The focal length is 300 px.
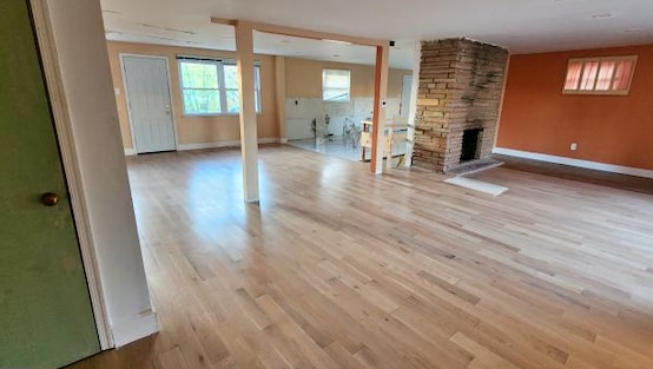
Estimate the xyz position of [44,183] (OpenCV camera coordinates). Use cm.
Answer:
(-132, -1, 149)

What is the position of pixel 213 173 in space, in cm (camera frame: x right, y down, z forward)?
(-202, -19, 557)

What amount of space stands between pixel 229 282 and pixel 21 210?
4.39 feet

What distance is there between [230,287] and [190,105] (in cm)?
624

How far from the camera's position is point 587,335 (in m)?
1.88

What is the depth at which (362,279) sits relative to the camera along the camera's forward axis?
246 cm

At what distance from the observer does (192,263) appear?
272 centimetres

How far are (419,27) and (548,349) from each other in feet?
13.0

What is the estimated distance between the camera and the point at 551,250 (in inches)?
114

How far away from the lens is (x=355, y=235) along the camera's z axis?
3232mm

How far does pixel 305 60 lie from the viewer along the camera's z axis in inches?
344

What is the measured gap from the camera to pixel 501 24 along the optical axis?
12.4 ft

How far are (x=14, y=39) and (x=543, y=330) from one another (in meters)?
3.19

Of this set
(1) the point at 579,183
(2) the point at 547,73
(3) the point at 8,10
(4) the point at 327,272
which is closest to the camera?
(3) the point at 8,10

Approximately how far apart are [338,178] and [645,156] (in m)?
5.81

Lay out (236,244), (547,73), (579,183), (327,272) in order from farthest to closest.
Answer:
(547,73), (579,183), (236,244), (327,272)

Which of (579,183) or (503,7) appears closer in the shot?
(503,7)

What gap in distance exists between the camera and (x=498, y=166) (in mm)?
6241

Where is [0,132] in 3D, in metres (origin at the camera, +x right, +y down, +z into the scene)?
(-1.40, -0.22, 1.36)

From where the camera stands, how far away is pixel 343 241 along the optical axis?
311cm

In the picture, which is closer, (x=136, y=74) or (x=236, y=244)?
(x=236, y=244)

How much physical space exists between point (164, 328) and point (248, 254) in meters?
0.96
